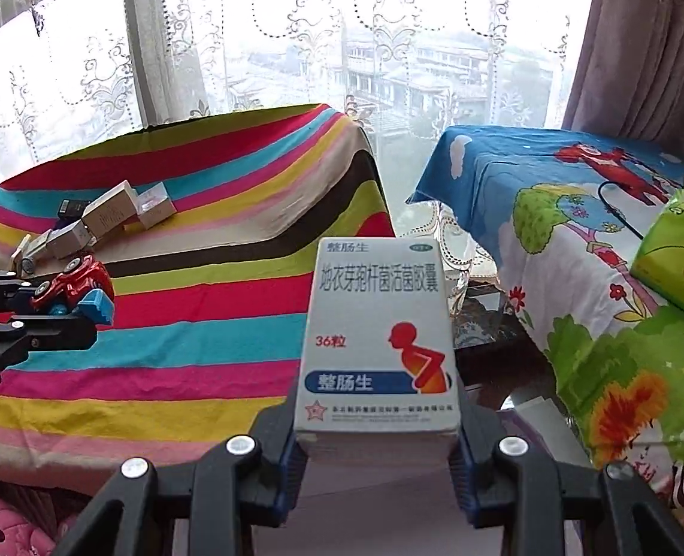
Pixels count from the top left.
Input: depth of the white medicine carton at (380, 338)
Output: Seen from the camera, the white medicine carton at (380, 338) lies at a depth of 94 millimetres.
Input: Give the 3D distance separating the white medicine carton at (380, 338) and the spot at pixel (154, 33).
Output: The distance separating the white medicine carton at (380, 338) and the spot at pixel (154, 33) is roughly 769 millimetres.
Input: Give the depth of the cartoon-print bench at (673, 362) relative to the camera.
Output: From the viewpoint of this photo, the cartoon-print bench at (673, 362) is 185 millimetres away.
